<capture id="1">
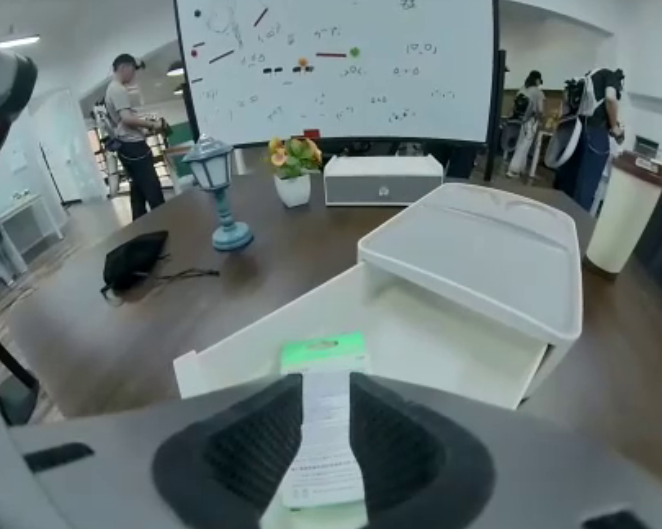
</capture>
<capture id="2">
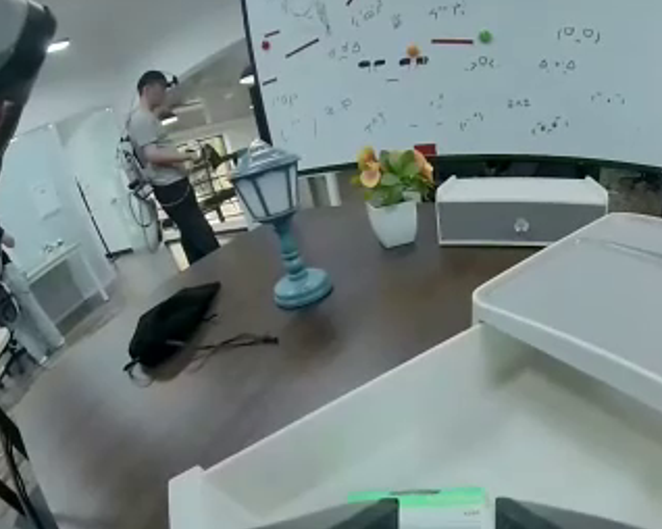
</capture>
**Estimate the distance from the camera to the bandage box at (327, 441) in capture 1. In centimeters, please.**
14.7

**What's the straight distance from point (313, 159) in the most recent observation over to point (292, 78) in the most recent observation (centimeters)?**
25.8

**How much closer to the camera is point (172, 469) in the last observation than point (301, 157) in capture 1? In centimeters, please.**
24.1

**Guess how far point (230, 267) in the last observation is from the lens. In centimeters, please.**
62.6

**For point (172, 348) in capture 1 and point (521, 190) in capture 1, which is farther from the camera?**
point (521, 190) in capture 1

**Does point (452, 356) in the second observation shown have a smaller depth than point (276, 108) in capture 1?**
Yes

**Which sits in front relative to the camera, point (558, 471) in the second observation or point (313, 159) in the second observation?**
point (558, 471) in the second observation

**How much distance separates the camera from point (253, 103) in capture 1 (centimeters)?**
82.0

